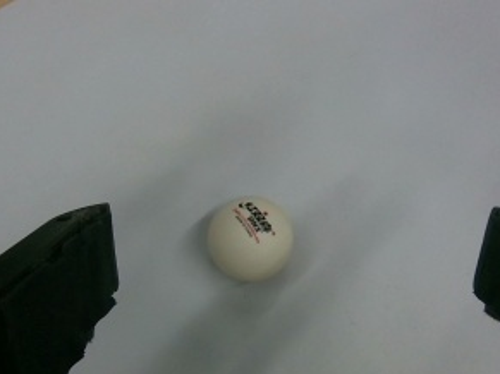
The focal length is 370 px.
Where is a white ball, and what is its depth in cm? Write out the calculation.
Location: (248, 237)
Opposite edges: (250, 196), (250, 282)
Span in the image = 282 - 196 = 86 px
Physical span ≈ 3.9 cm
Depth = focal length × physical span / span in the image = 370 × 3.9 / 86 = 16.8 cm
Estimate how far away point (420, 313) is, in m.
0.189
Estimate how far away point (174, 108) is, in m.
0.218
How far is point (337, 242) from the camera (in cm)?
19.8
